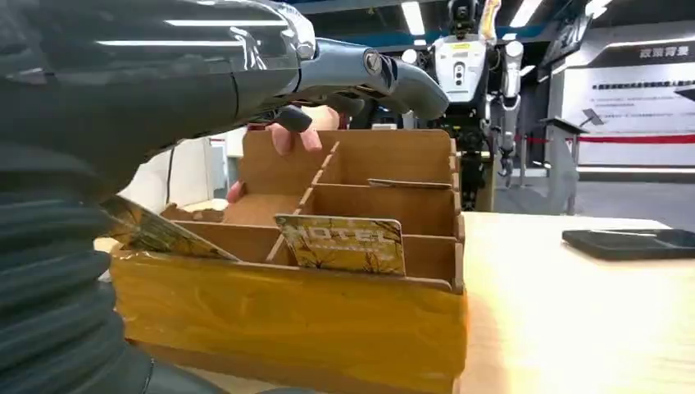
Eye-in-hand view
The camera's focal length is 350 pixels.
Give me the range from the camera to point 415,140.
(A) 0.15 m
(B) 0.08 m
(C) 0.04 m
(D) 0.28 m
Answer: (D)
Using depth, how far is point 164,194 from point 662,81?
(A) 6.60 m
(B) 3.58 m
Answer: (A)
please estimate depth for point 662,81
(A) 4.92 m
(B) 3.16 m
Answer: (A)
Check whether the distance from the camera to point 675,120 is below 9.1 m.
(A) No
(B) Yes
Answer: (B)
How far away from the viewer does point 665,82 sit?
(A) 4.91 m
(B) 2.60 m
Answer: (A)
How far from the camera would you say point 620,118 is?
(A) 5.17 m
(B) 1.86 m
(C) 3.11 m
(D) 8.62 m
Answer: (A)
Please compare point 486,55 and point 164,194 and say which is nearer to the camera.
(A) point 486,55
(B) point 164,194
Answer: (B)
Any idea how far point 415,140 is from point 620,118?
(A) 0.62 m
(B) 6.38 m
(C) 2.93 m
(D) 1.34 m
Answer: (B)
